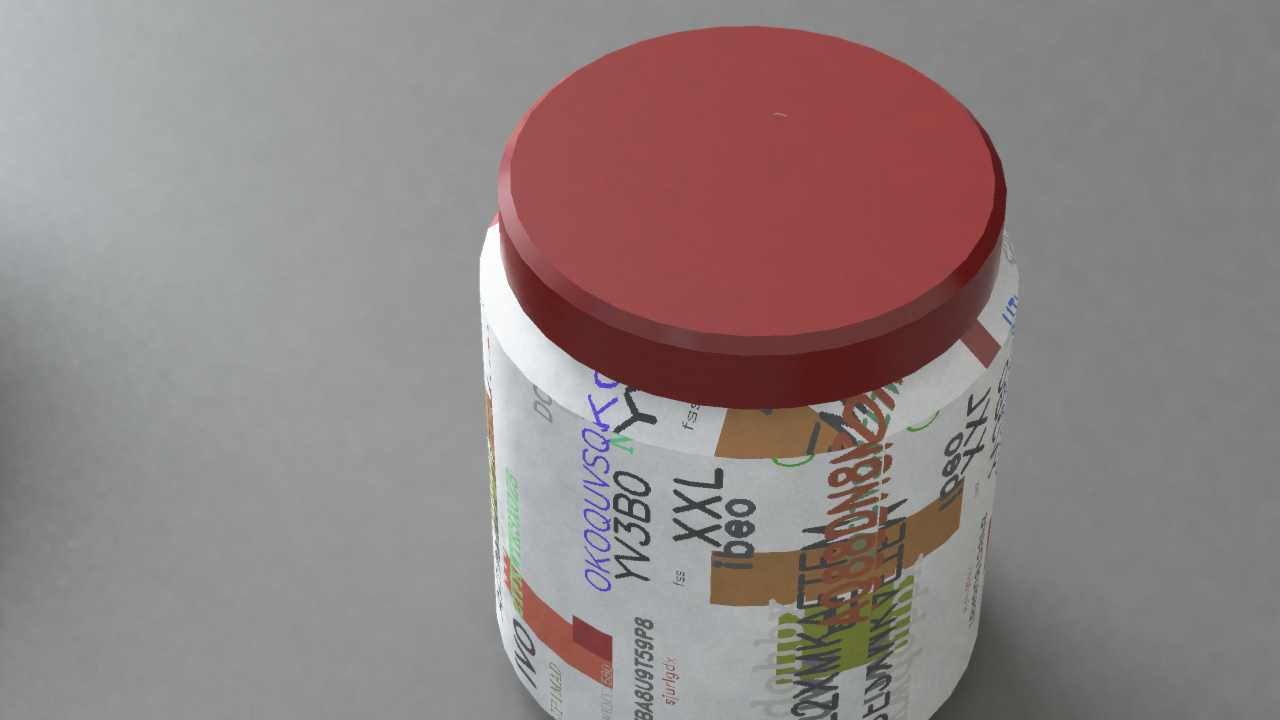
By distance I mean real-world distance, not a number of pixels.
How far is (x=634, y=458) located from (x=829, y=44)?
82 millimetres

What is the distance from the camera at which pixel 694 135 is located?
45.3 cm

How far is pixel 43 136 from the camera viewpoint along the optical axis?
0.62 m

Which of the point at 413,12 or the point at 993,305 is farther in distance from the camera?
the point at 413,12

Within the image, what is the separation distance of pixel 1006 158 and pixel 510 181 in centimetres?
19.5

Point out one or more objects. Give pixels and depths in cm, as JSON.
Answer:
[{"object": "jar", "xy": [745, 382], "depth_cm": 42.3}]

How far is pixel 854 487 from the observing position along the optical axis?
0.44 m

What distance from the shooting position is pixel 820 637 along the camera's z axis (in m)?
0.46

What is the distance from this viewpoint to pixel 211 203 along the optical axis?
0.60 metres

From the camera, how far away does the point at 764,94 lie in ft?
1.51

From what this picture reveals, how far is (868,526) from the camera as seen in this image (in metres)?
0.45

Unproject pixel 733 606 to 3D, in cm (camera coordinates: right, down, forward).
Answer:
(1.5, 3.9, 45.2)

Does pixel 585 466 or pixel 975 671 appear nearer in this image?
pixel 585 466

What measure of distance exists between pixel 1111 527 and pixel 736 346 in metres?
0.14

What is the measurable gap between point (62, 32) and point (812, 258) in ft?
0.89

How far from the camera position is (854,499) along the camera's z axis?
43.9 cm

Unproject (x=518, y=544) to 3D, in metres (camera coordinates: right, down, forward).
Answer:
(-0.020, 0.030, 0.474)

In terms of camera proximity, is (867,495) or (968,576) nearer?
(867,495)
